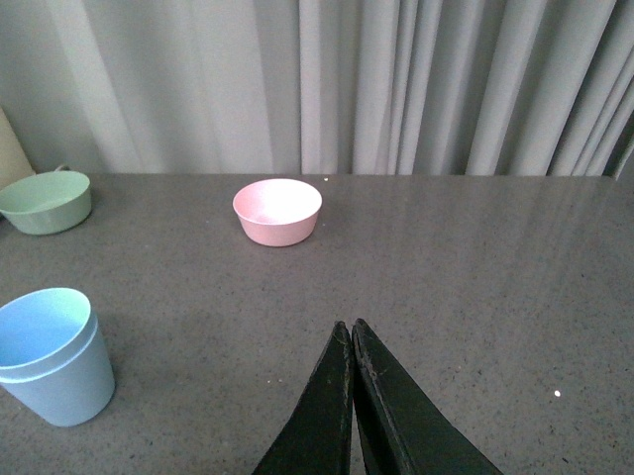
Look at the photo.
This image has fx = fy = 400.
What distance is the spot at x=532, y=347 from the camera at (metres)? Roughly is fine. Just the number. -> 0.39
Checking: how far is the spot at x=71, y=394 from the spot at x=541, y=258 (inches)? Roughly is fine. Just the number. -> 21
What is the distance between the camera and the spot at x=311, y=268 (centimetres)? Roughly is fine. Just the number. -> 49
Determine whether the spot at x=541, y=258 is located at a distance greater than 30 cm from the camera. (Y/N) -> Y
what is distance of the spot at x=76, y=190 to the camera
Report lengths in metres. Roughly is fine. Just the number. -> 0.60
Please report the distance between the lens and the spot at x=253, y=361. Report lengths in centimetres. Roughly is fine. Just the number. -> 38
